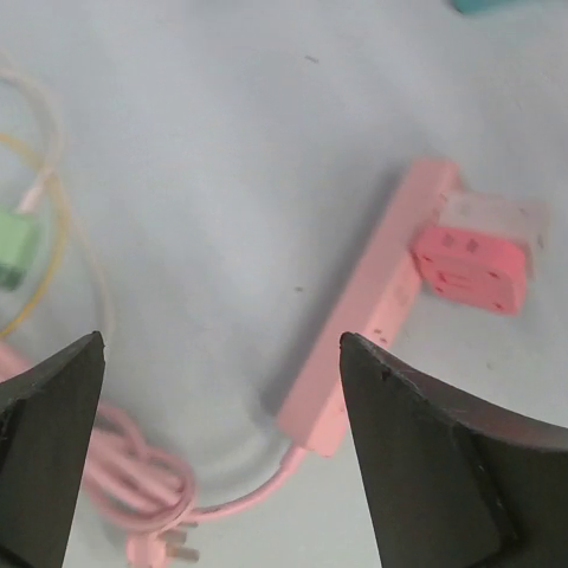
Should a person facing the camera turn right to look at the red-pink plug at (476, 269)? no
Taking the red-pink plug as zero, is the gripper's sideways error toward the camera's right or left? left
